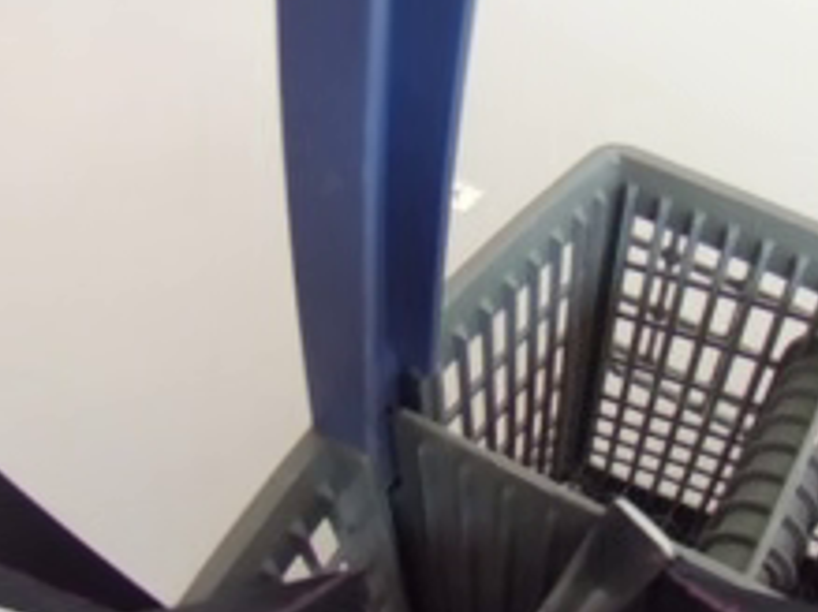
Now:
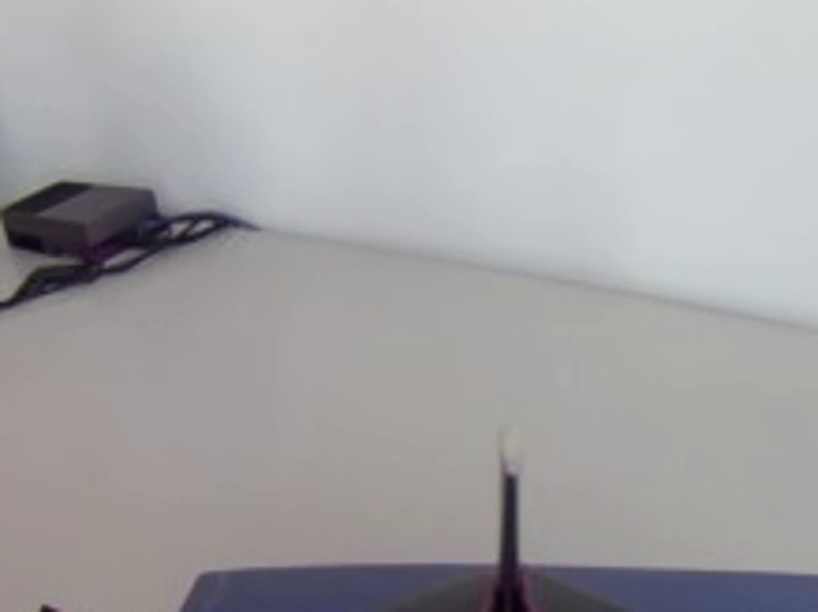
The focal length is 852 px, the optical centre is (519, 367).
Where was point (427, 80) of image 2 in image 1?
out of view
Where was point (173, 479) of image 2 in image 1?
[93, 70]
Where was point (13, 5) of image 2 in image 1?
out of view
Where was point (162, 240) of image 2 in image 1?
out of view
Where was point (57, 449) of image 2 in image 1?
out of view
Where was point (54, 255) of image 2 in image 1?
out of view
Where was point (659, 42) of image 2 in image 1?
out of view
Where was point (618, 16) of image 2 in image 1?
out of view
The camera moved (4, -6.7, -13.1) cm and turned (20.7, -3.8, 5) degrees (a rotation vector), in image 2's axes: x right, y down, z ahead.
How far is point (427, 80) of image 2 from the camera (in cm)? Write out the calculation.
Match in image 1: out of view, so can't triangulate
Depth ~ 76.9 cm
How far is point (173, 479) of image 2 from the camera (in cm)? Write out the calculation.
Match in image 1: (93, 70)
Lens distortion: too large to triangulate
Depth ~ 56.3 cm
